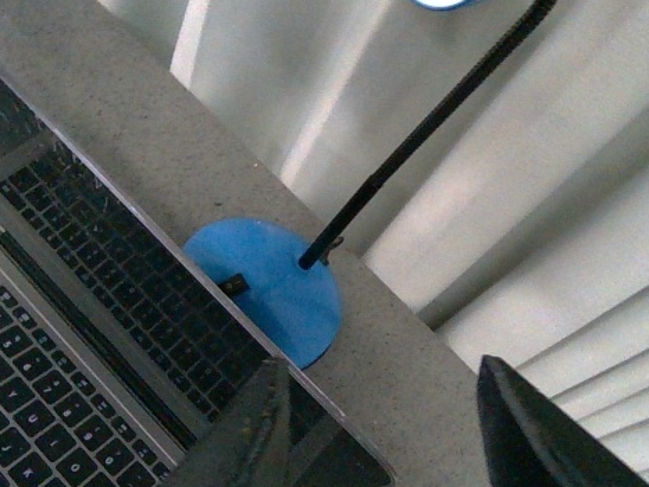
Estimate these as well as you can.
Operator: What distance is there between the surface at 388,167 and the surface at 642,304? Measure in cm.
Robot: 19.6 cm
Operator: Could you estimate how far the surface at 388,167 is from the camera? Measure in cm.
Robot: 35.8 cm
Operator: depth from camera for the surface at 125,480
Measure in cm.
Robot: 31.5 cm
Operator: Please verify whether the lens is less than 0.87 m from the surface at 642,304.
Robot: yes
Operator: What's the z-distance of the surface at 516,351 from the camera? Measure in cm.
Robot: 45.6 cm
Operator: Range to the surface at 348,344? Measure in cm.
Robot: 45.3 cm
